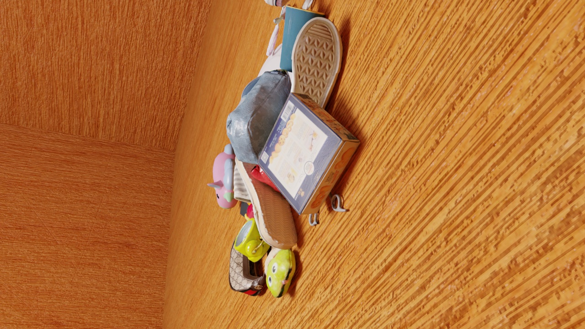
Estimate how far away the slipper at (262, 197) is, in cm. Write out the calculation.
Edge pixels: (254, 164), (283, 249)
True span across the view ~ 18.0 cm
Span in pixels = sqrt((283 - 254)**2 + (249 - 164)**2) = 90 px
Focal length ~ 420 px
Depth = focal length * true span / span in pixels = 420 * 18.0 / 90 = 84.0 cm
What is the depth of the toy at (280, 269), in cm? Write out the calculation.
Edge pixels: (281, 249), (277, 297)
True span across the view ~ 9.2 cm
Span in pixels = sqrt((281 - 277)**2 + (297 - 249)**2) = 48 px
Depth = focal length * true span / span in pixels = 420 * 9.2 / 48 = 80.5 cm
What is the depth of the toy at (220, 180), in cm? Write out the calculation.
Edge pixels: (226, 145), (230, 208)
True span across the view ~ 18.3 cm
Span in pixels = sqrt((230 - 226)**2 + (208 - 145)**2) = 63 px
Depth = focal length * true span / span in pixels = 420 * 18.3 / 63 = 122.0 cm
